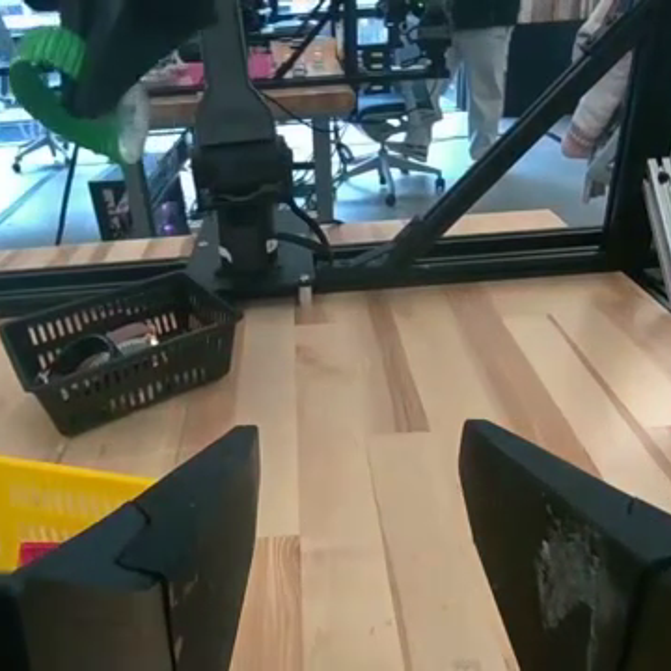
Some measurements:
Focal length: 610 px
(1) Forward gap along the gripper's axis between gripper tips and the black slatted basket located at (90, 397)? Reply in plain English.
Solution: The along-axis distance from the fingertips to the black slatted basket located at (90, 397) works out to 28.3 cm.
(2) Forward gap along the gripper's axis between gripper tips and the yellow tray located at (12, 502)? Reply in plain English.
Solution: The along-axis distance from the fingertips to the yellow tray located at (12, 502) works out to 16.8 cm.
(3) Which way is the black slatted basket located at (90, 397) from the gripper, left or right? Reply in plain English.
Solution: Relative to the end effector, the black slatted basket located at (90, 397) falls on the left.
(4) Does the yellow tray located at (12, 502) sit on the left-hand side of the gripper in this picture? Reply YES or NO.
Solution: YES
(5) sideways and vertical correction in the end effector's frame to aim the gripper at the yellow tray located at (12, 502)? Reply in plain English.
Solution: To center the yellow tray located at (12, 502) on the tool axis, the gripper moves 16.6 cm left and 13.0 cm down.
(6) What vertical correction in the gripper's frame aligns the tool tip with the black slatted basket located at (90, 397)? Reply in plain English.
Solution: The up/down offset of the black slatted basket located at (90, 397) from the tool axis, in the gripper's frame, is 12.5 cm down.
